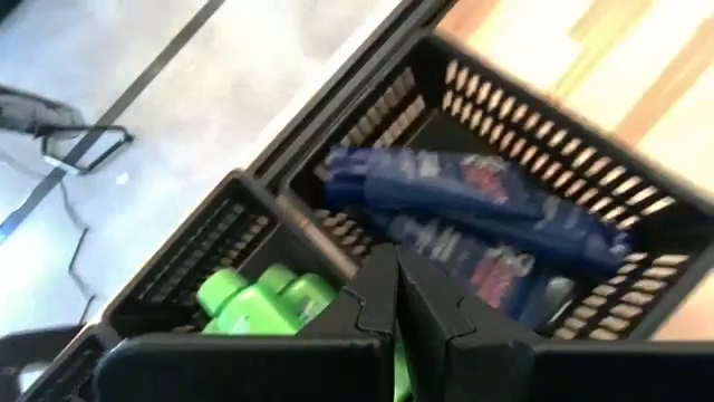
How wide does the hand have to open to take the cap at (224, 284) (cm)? 2.3
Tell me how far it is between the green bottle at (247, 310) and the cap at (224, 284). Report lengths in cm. 2.0
